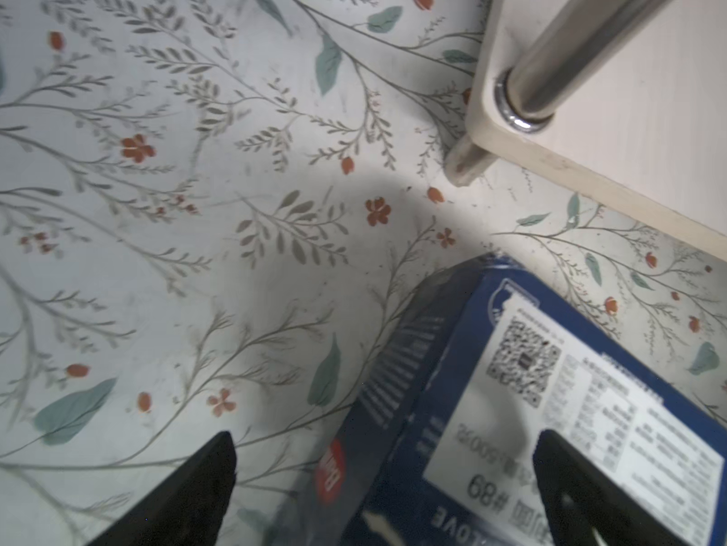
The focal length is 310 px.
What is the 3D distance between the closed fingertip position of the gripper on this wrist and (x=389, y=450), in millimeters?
3

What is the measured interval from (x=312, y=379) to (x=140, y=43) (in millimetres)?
193

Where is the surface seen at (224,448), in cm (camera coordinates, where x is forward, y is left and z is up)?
(9.0, 3.9, -4.7)

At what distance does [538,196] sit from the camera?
205mm

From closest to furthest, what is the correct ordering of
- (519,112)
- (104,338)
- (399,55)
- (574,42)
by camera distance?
(574,42)
(519,112)
(104,338)
(399,55)

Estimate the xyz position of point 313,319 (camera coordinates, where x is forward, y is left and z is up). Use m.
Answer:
(0.168, 0.026, -0.023)

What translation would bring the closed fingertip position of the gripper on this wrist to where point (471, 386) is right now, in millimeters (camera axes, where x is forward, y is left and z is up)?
(6, -30, 16)

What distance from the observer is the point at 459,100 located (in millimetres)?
204

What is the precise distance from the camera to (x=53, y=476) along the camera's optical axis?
0.141 metres

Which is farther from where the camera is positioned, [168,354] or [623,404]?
[168,354]

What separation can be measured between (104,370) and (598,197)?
0.251 metres

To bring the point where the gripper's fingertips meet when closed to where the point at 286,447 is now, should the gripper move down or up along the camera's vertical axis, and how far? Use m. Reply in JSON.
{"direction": "down", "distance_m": 0.031}

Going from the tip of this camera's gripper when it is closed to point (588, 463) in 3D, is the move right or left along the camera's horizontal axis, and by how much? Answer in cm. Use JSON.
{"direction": "right", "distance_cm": 5.2}

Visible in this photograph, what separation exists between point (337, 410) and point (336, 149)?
13.8cm

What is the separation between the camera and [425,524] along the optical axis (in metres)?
0.092

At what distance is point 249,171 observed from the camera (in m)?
0.174

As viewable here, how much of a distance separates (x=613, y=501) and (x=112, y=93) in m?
0.250

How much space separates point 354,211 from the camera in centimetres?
18.0

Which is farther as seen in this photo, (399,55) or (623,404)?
(399,55)

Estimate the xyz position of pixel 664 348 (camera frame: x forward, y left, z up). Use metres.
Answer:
(0.204, -0.217, -0.051)

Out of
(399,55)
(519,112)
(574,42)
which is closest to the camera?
(574,42)

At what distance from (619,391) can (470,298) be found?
0.066m

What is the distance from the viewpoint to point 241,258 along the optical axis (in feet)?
0.546

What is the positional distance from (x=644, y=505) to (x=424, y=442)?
0.089 m

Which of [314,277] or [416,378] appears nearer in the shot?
[416,378]

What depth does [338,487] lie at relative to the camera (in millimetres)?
108

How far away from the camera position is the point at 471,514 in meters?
0.093
